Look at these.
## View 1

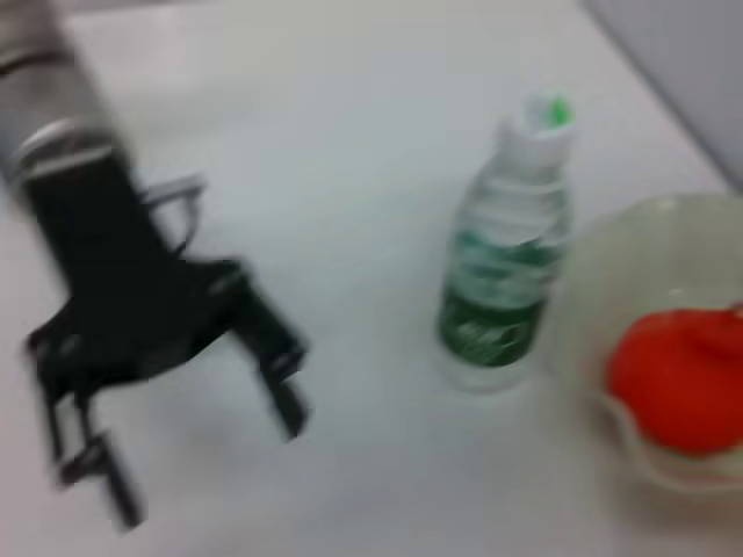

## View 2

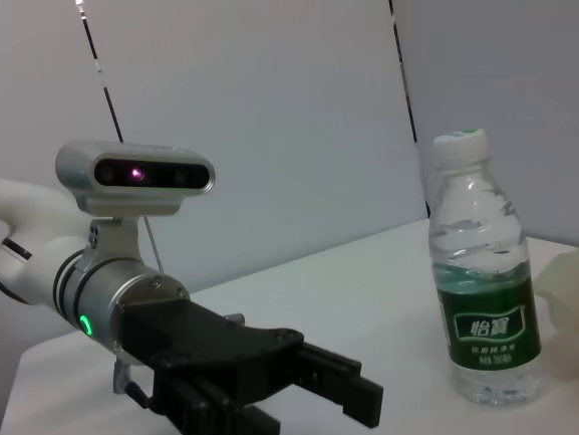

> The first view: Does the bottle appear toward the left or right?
right
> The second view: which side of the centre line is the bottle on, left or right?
right
